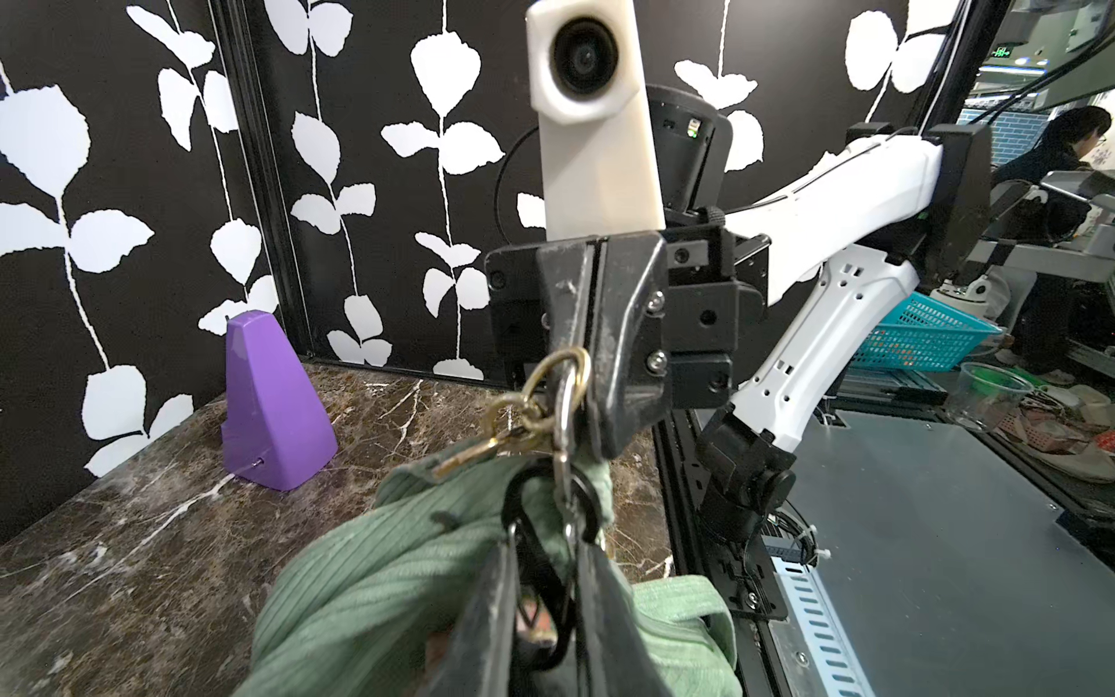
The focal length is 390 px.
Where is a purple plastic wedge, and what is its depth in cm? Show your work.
Pixel: (276, 431)
Endpoints: (226, 341), (298, 486)
Size in the image = sqrt((298 - 226)^2 + (486 - 341)^2) = 162 px
Real size ≈ 18.4 cm
Depth = focal length * real size / size in the image = 390 * 18.4 / 162 = 44.3 cm
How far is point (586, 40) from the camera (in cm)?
11.5
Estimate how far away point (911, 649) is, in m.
0.379
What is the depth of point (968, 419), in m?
0.722
